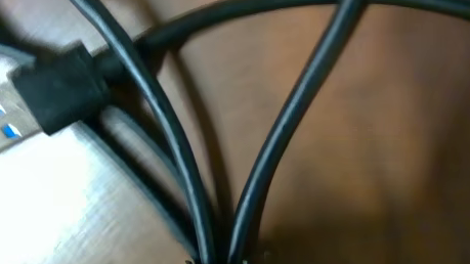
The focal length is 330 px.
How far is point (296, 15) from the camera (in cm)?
7.9
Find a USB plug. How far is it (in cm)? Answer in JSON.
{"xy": [3, 120], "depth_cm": 8.5}
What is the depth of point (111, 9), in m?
0.081
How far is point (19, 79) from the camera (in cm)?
8.0
